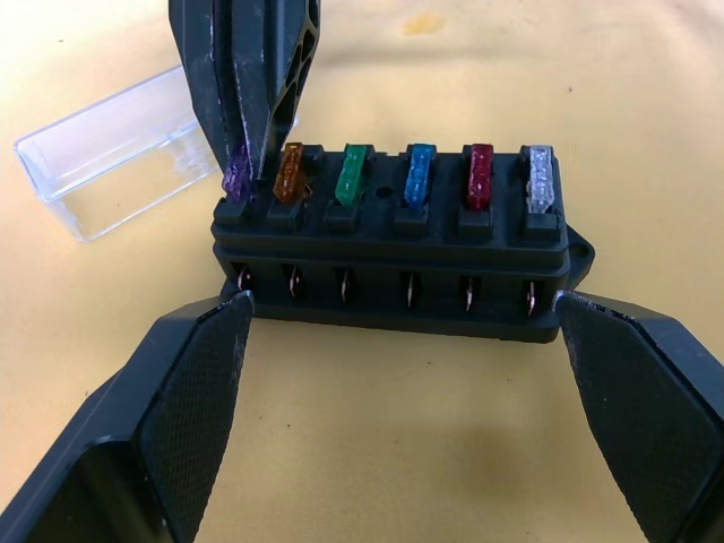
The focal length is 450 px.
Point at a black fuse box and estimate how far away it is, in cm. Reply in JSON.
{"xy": [438, 268], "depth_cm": 10.9}
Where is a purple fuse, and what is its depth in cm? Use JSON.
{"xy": [240, 186], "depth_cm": 11.3}
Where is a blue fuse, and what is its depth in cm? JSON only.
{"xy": [421, 157], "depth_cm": 11.3}
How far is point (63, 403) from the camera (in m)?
0.122
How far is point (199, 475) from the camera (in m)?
0.069
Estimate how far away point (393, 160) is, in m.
0.122
